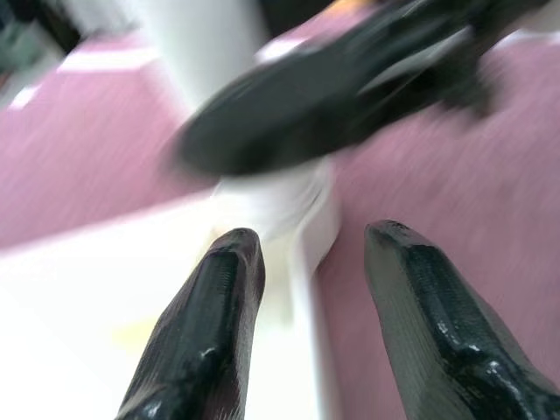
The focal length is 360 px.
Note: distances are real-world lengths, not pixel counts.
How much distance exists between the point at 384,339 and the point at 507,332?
0.105ft

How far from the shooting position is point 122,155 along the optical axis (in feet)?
0.97

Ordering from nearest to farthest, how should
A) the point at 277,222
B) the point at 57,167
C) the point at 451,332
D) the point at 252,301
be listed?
the point at 451,332
the point at 252,301
the point at 277,222
the point at 57,167

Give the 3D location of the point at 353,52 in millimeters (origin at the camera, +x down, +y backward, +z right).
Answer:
(-38, -89, 17)

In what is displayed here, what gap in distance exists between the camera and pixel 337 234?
0.19 metres

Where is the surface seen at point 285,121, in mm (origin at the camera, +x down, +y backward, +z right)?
(-21, -91, 0)

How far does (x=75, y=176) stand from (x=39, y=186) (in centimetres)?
3.8

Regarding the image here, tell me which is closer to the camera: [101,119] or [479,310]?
[479,310]

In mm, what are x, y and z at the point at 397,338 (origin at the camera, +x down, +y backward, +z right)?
(28, -74, 24)

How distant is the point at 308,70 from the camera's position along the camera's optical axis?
93 mm

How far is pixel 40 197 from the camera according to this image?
29.8cm

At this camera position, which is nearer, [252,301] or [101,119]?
[252,301]

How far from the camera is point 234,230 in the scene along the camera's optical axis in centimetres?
10.3

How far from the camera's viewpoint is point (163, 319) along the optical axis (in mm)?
66

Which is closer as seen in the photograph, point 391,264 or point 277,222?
point 391,264

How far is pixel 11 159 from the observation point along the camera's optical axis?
0.36m

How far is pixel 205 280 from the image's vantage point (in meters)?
0.07

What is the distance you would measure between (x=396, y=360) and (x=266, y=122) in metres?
0.06

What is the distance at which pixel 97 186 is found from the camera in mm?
278

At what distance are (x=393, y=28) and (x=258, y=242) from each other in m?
0.07

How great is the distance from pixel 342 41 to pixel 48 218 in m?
0.27

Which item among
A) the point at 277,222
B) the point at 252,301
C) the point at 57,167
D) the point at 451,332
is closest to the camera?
the point at 451,332
